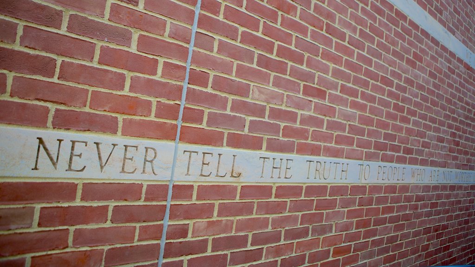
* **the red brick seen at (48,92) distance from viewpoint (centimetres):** 84.1
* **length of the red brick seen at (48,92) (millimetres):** 193
